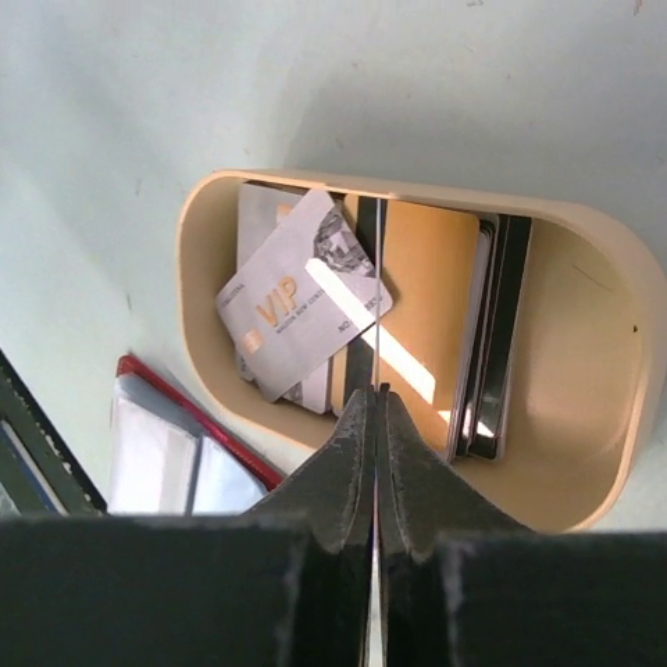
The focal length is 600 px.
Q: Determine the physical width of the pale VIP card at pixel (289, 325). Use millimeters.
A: 53 millimeters
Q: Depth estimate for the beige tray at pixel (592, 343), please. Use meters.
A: 0.194 meters
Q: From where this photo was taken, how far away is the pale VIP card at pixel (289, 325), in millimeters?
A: 243 millimeters
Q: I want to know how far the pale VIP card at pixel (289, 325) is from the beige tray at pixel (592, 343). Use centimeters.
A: 11.7 centimeters
